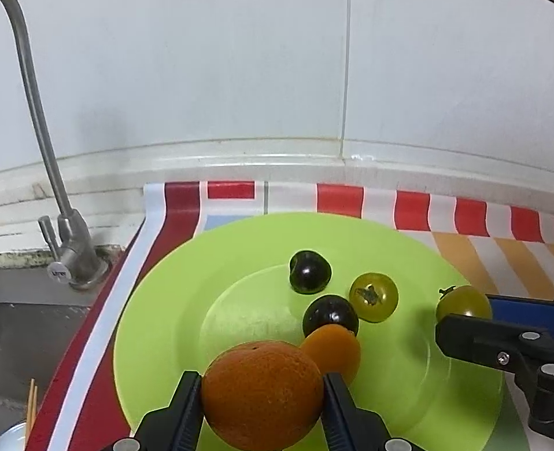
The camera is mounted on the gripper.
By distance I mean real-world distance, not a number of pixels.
How distant is the spot at (x=169, y=134) from the spot at (x=69, y=193)?
Somewhere around 12.1 centimetres.
i need the depth for the spot at (x=487, y=384)
I'd say 14.9 centimetres.
Please report the distance between the lens and the spot at (x=169, y=134).
It's about 30.8 centimetres away.
Could you estimate how far the spot at (x=236, y=327) is from the camera?
Its depth is about 19.9 centimetres.
What depth would a depth sensor at the camera report for the spot at (x=69, y=193)?
Around 31.7 centimetres.
What's the distance to the spot at (x=455, y=183) from the camera position?
Looks like 31.2 centimetres.
